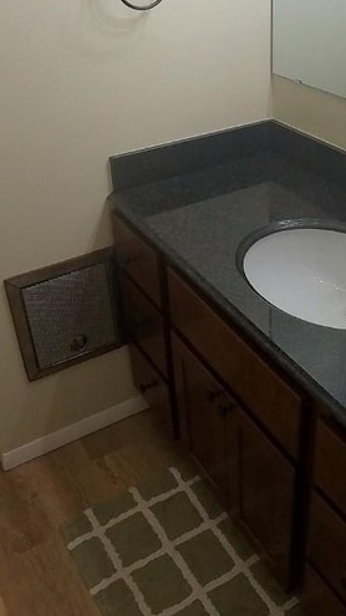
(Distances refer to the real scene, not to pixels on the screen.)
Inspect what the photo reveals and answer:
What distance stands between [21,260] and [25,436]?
23.9 inches

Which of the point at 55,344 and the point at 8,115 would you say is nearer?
the point at 8,115

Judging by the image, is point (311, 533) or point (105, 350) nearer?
point (311, 533)

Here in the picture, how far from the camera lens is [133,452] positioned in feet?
6.81

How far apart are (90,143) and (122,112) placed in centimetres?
12

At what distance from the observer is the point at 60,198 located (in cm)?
164

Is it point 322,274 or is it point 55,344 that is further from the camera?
point 55,344

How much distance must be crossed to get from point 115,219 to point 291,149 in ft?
1.80

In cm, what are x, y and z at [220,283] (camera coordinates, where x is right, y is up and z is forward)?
(10, 6, 130)

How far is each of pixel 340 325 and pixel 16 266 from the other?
0.86 meters

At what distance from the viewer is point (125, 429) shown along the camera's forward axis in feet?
7.06

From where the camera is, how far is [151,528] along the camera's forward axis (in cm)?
186

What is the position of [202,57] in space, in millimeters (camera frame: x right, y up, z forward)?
(78, 679, 1596)

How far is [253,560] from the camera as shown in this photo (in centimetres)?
177

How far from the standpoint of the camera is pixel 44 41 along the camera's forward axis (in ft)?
4.60

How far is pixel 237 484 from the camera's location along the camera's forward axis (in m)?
1.59

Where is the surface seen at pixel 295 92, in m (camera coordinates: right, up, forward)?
(0.35, 0.62, 1.68)

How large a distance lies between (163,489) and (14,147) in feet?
3.51

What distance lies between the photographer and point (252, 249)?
1.43 m

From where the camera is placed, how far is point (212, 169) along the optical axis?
1754 mm

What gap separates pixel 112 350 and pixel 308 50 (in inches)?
41.8
